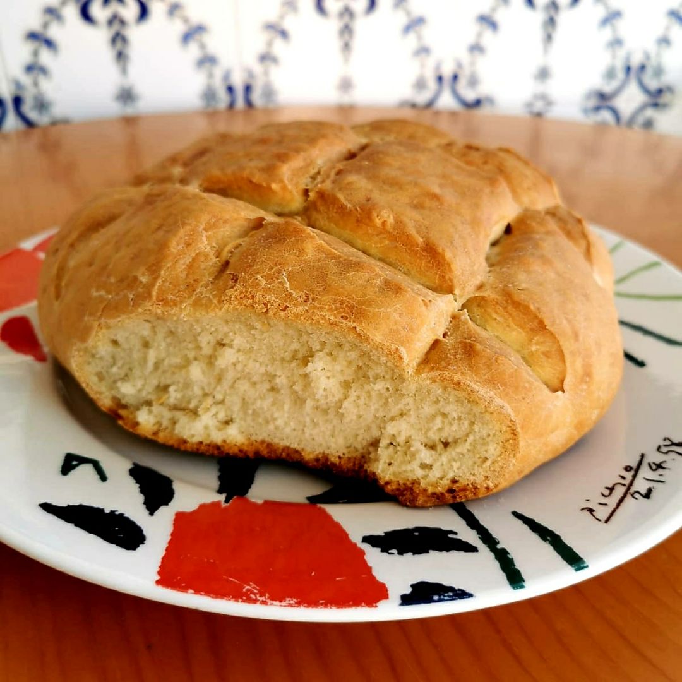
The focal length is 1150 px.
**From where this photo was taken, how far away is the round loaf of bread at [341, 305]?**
36.4 centimeters

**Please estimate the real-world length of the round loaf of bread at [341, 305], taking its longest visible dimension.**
20.0 centimeters

